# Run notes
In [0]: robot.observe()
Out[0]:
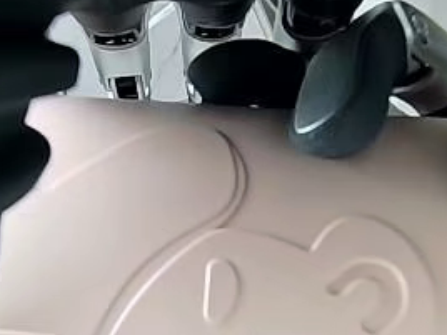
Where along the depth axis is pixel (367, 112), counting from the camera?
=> 88 mm.
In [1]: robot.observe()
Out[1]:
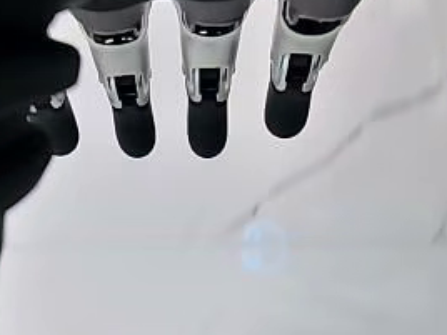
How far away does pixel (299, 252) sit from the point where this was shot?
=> 663 mm.
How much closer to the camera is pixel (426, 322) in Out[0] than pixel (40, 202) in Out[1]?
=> 656 mm.
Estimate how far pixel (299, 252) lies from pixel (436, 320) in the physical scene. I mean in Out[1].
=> 174 mm.
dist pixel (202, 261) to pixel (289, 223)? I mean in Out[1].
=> 123 mm.
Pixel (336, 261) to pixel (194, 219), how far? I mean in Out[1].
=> 186 mm.
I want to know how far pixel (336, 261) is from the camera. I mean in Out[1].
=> 653 mm.
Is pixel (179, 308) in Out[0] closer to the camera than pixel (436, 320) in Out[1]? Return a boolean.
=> True
